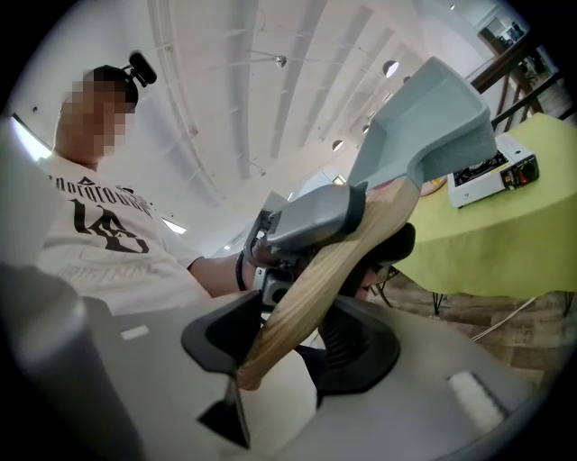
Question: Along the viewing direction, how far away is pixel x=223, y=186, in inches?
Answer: 162.2 inches.

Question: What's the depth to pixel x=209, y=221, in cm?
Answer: 447.3 centimetres.

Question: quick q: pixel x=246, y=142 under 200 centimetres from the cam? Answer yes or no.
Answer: No.

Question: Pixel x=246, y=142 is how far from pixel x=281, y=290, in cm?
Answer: 415.5 centimetres.

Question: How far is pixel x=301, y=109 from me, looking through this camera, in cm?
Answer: 373.1 centimetres.

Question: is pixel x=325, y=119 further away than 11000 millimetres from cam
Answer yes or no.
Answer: No.

